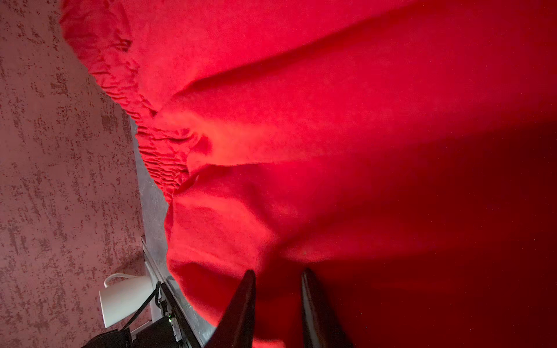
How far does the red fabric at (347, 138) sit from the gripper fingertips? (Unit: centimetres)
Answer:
It's 7.1 centimetres.
